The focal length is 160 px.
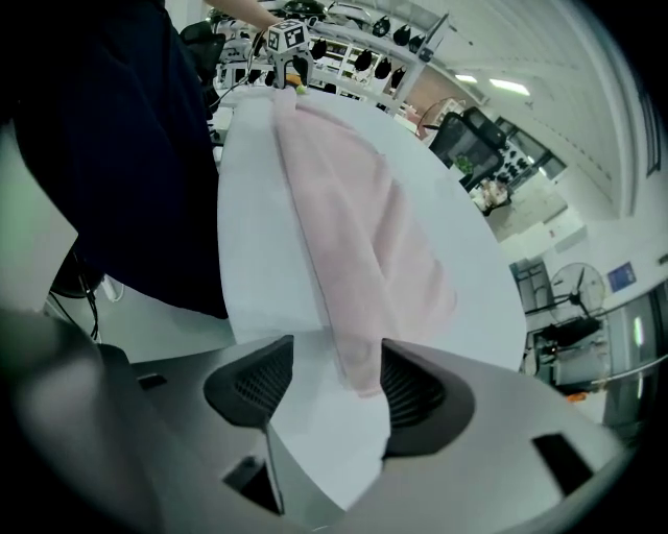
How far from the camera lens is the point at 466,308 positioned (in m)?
0.21

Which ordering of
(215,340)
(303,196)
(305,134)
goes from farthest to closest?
(215,340), (305,134), (303,196)

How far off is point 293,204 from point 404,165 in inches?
12.50

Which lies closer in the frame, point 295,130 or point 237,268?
point 237,268

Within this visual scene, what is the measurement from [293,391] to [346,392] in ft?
0.15

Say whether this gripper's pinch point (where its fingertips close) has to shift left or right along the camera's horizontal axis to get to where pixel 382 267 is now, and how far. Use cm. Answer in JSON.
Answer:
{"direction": "right", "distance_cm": 6.4}

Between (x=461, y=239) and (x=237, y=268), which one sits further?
(x=461, y=239)

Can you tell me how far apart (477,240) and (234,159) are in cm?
52.8

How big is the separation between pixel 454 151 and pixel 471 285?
116.8 centimetres

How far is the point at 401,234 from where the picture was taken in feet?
0.72

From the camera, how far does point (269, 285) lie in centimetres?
13.7

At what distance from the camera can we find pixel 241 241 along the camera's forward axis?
145 mm

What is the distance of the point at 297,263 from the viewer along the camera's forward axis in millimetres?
154

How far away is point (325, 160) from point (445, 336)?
1.061 ft

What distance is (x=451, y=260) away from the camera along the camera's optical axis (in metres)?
0.24

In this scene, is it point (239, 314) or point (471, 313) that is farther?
point (471, 313)

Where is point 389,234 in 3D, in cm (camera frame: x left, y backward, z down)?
(-7.6, -21.2, -4.3)

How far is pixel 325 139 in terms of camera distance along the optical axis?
0.884ft

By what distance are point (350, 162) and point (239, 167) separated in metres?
0.19

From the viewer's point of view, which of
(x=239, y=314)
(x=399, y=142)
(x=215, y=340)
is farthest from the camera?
(x=215, y=340)

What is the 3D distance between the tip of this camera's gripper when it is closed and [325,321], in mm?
34

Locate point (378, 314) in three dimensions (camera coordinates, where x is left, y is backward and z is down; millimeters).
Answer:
(-44, -154, 51)

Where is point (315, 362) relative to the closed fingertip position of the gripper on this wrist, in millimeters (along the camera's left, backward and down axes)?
(10, -17, 32)

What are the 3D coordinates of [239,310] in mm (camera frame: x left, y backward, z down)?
(83, -121, 39)

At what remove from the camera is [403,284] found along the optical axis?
18.6 cm

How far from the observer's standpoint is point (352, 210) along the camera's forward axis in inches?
7.98

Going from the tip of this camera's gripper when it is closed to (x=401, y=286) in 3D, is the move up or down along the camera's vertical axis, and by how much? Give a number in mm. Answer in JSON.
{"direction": "up", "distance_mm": 27}
